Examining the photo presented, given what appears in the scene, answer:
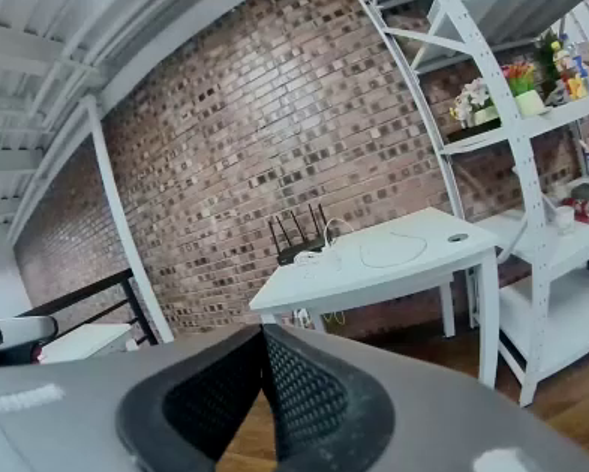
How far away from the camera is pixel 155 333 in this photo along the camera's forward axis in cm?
165.8

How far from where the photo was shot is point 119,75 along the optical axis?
1261mm

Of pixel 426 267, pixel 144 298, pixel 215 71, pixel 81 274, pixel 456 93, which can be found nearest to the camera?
pixel 426 267

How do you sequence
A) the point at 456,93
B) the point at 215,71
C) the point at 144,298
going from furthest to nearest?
the point at 144,298 > the point at 215,71 > the point at 456,93

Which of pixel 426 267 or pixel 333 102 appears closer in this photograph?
pixel 426 267

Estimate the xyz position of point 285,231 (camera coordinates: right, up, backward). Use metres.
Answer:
(-0.050, 0.025, -1.275)

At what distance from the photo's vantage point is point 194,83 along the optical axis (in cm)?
116.6

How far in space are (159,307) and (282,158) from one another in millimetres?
1487

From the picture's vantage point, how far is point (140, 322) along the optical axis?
154.8cm

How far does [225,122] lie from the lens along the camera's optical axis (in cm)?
119.4

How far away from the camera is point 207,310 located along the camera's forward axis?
61.99 inches

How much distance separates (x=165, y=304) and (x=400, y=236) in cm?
181.3

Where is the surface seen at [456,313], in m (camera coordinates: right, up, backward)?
(0.894, -0.437, -1.105)

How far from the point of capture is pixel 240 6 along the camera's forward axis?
961 mm

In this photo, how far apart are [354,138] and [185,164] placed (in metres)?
1.061

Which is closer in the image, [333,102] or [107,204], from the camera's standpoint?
[333,102]

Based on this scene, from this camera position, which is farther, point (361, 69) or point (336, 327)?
point (336, 327)

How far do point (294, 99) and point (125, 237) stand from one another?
5.002 ft

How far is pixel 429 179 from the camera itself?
3.352 feet

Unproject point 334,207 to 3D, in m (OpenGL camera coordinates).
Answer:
(0.214, 0.148, -1.177)

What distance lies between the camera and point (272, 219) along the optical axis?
127.9 centimetres

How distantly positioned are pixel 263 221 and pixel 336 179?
1.564 ft

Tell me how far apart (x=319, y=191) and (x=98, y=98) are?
2.138 meters
